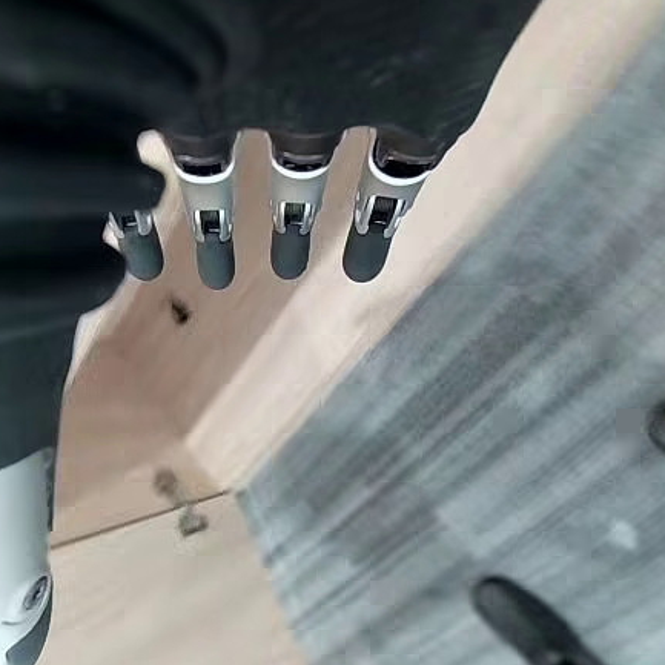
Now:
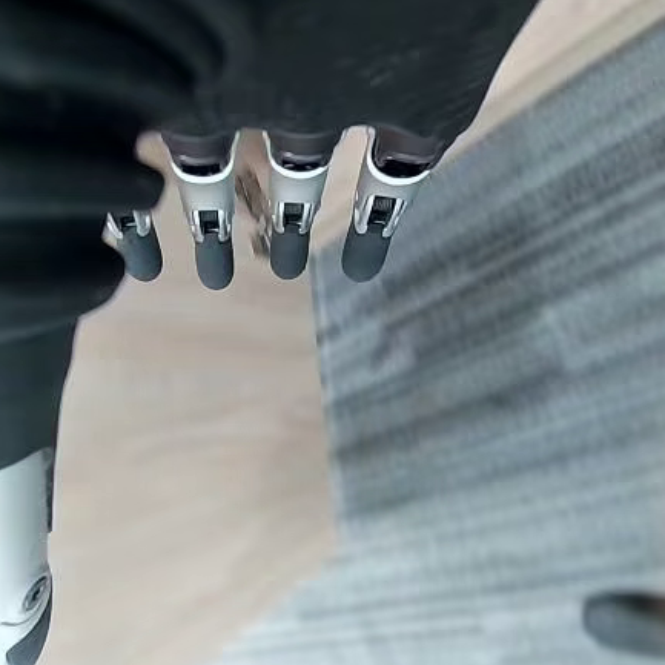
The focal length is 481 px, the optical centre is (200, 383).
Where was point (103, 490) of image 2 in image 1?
out of view
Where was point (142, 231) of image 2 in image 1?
on the gripper
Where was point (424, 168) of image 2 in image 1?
on the gripper
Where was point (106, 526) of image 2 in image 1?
out of view
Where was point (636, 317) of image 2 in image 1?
[494, 492]
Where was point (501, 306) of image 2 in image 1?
[391, 500]
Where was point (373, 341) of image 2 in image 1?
[308, 547]
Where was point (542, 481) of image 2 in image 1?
[491, 652]
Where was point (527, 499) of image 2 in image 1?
out of view
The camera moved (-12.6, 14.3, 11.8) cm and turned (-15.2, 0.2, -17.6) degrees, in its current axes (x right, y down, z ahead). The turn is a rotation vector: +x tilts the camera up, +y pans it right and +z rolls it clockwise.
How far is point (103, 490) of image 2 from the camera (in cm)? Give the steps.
In image 1: out of view, so can't triangulate
Estimated depth ≈ 33.5 cm
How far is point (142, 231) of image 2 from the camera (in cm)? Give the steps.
In image 1: it moves with the camera, so can't triangulate
Estimated depth ≈ 14.5 cm
